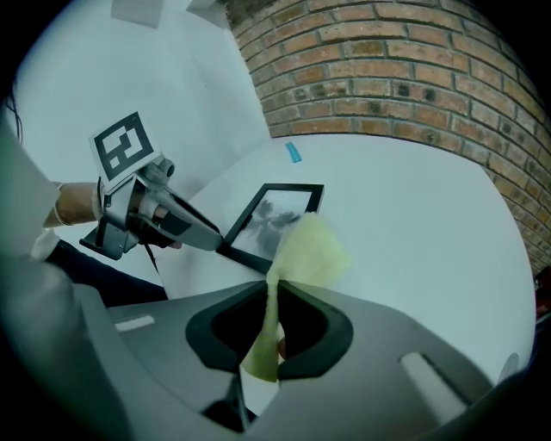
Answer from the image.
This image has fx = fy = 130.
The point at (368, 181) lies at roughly 0.19 meters from the camera.
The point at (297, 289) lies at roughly 0.09 meters from the camera.
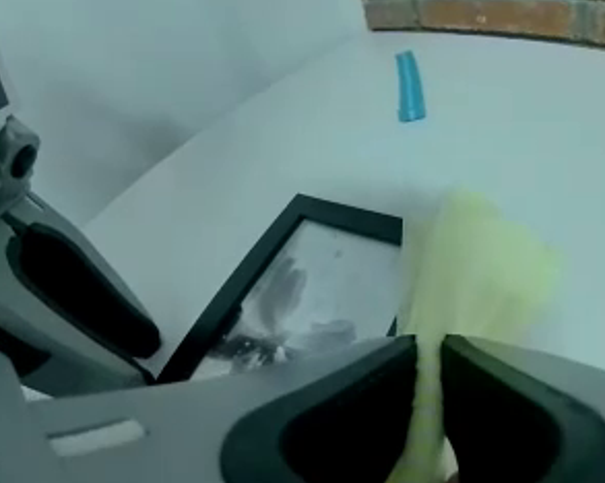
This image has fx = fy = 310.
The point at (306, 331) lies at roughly 0.15 meters from the camera.
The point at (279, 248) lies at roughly 0.19 meters from the camera.
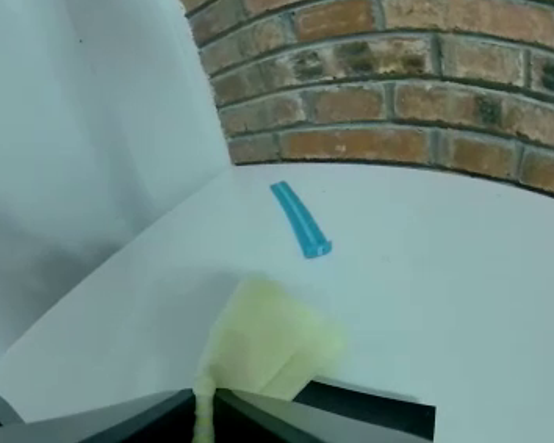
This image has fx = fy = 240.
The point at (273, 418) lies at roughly 0.06 meters from the camera.
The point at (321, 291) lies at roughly 0.17 meters from the camera.
